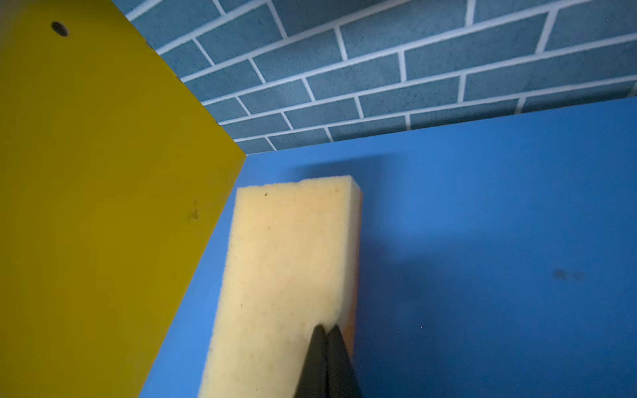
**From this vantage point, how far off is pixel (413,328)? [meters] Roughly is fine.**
0.10

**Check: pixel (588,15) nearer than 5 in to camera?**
No.

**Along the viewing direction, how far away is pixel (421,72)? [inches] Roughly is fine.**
10

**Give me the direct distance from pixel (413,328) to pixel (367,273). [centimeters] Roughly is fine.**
3

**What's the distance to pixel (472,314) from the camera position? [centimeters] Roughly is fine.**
10

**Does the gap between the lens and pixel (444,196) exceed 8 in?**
No.

